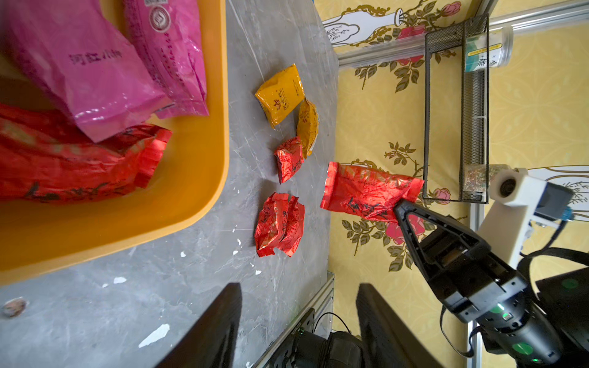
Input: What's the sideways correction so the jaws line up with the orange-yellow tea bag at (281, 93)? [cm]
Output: Left 2.3 centimeters
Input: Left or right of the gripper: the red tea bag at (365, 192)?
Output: Right
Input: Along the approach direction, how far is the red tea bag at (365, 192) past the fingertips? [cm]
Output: 12.6 centimeters
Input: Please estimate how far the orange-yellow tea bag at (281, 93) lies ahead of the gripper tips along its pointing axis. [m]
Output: 0.286 meters
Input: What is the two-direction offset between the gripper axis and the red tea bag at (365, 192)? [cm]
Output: Right 7.4 centimeters and down 2.2 centimeters
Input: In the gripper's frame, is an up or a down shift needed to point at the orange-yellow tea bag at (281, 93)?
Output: Up
